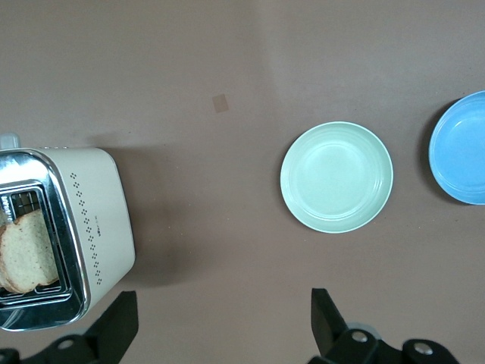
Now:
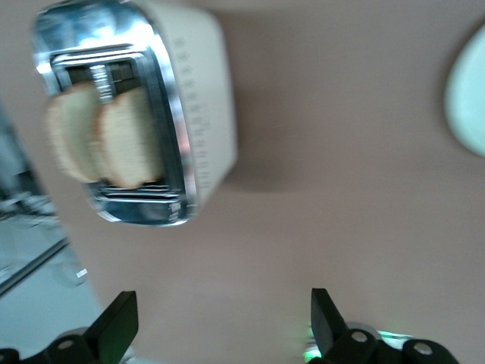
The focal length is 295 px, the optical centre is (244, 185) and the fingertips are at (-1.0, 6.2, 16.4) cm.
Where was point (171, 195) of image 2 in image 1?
[65, 294]
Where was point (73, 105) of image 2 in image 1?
out of view
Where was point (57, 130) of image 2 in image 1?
out of view
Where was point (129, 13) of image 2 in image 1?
[29, 160]
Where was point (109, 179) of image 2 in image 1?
[3, 287]
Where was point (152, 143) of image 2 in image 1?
[49, 252]
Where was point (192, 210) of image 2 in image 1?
[85, 306]
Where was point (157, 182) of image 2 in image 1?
[52, 284]
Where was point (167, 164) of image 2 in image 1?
[59, 267]
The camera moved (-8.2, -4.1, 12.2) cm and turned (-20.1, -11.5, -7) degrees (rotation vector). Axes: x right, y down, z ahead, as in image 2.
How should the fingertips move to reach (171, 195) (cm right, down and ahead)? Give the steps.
Same point in image 1: (65, 294)
Lens distortion: small, but the point shifts too little to triangulate reliably
Estimated depth ≈ 34.2 cm
Right of the camera = (x - centre x) × depth / focal length = (171 - 244) × 34.2 / 295 = -8.5 cm
Down from the camera = (y - centre y) × depth / focal length = (195 - 185) × 34.2 / 295 = 1.2 cm
Offset = (right, down, depth) - fingertips = (-8.5, 1.2, 34.2) - (-1.0, 6.2, 16.4) = (-7.5, -5.0, 17.8) cm
Is that point where the fingertips would close? no
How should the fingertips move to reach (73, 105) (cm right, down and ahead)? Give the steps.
Same point in image 1: out of view, so can't triangulate
Estimated depth ≈ 29.0 cm
Right of the camera ≈ -17.0 cm
Down from the camera ≈ -8.0 cm
Offset = (right, down, depth) - fingertips = (-17.0, -8.0, 29.0) - (-1.0, 6.2, 16.4) = (-16.0, -14.2, 12.6) cm
Is that point where the fingertips would close? no
